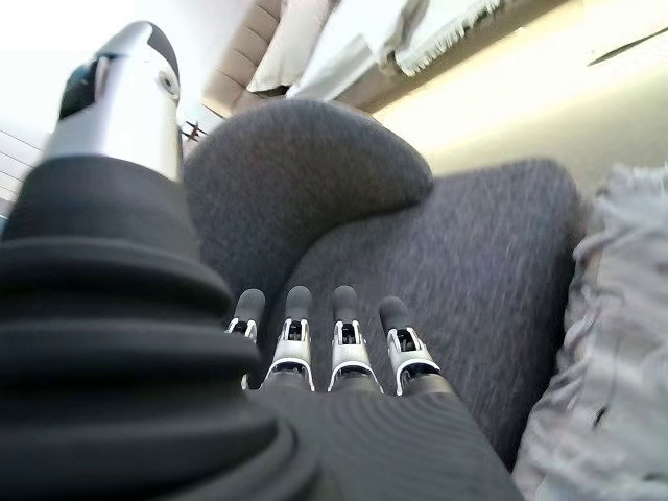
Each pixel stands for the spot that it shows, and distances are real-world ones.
Pixel (454, 96) and pixel (618, 341) sit about 116.4 cm from each other.
Pixel (618, 341) sits 32.4 cm from the camera.
Pixel (454, 96) lies at roughly 126.8 cm from the camera.
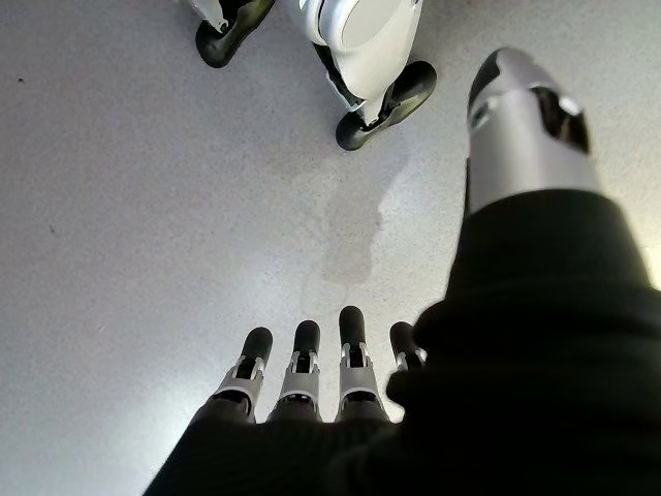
Pixel (581, 106) and pixel (234, 161) sit about 60.8 cm from each other.
Pixel (327, 303) sits 61.5 cm from the camera.
Pixel (435, 79) lies at roughly 53.6 cm from the camera.
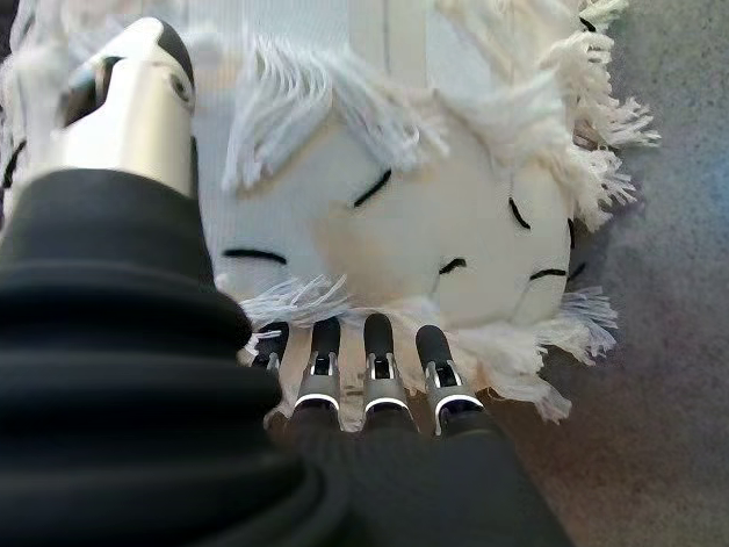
Pixel (427, 122) and pixel (550, 436) sit about 33.0 cm from each other.
Pixel (550, 436) sits 36.2 cm from the camera.
Pixel (491, 27) lies at roughly 18.1 cm from the camera.
